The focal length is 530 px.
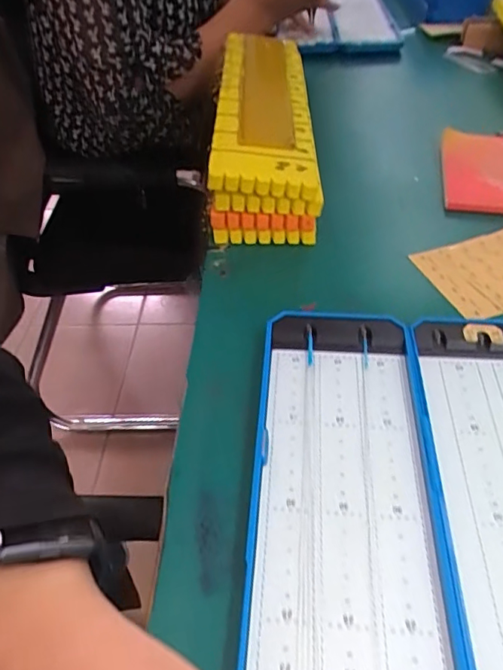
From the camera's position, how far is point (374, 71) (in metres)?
0.742

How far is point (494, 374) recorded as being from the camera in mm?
314

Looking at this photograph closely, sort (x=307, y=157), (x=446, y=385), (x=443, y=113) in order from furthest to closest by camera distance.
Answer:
(x=443, y=113), (x=307, y=157), (x=446, y=385)

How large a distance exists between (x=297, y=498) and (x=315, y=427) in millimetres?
44

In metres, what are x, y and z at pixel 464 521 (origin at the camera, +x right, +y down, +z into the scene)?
(0.100, 0.087, 0.250)

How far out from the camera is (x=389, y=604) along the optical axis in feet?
0.739

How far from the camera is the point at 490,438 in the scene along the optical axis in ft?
0.930

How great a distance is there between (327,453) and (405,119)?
0.639 m

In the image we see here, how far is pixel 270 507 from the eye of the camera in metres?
0.256

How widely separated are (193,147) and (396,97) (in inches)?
11.74

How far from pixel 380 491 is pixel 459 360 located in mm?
105

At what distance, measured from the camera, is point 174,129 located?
2.357 ft

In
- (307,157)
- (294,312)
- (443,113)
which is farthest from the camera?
(443,113)

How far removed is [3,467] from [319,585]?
158 mm

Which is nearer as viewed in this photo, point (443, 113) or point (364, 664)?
point (364, 664)

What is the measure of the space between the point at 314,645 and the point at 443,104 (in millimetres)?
741

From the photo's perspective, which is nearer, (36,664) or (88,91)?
(36,664)

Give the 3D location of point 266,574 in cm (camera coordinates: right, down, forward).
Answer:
(0.6, 10.6, 23.5)

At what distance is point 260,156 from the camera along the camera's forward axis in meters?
0.405

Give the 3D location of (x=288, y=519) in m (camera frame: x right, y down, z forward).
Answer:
(0.018, 0.088, 0.252)

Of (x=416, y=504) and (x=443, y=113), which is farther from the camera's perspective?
(x=443, y=113)

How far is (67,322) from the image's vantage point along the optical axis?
58.21 inches

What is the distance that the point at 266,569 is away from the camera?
0.776 feet
